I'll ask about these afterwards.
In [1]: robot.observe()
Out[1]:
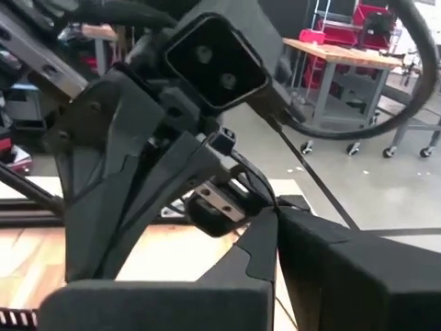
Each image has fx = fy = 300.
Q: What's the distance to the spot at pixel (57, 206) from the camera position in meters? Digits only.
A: 0.59
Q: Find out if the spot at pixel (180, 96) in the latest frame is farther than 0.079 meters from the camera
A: yes
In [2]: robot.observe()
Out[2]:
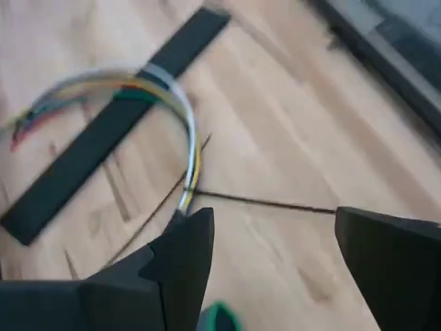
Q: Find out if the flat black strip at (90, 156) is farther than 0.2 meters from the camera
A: yes
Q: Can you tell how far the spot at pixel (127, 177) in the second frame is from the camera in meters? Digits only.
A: 0.37
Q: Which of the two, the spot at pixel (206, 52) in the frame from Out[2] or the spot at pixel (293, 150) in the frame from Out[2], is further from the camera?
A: spot at pixel (206, 52) in the frame from Out[2]
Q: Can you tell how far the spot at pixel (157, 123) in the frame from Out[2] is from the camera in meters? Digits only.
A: 0.39
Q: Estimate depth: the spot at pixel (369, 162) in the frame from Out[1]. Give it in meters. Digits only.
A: 3.03
